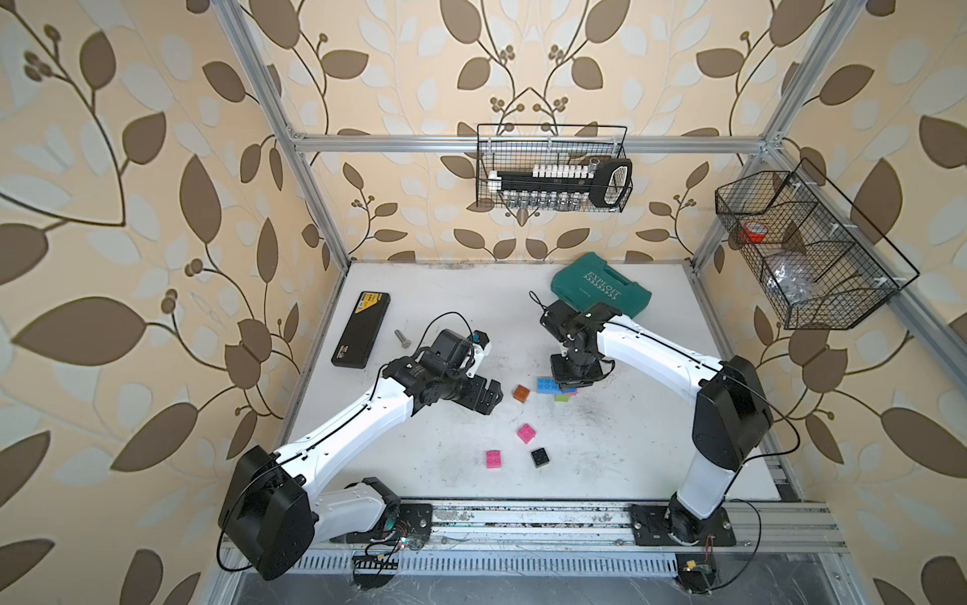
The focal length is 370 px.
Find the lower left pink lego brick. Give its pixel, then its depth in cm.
(494, 458), 82.5 cm
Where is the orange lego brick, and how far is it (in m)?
(521, 392), 0.930 m
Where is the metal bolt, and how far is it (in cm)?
(406, 344), 102.7 cm
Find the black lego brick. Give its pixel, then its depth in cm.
(539, 456), 82.8 cm
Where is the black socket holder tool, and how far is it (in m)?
(607, 182), 0.849 m
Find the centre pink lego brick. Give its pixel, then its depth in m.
(526, 433), 0.870 m
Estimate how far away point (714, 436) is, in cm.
47.7
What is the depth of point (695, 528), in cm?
65.3
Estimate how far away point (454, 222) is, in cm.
113.0
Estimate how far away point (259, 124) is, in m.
0.875
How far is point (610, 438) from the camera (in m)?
0.875
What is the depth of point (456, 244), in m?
1.205
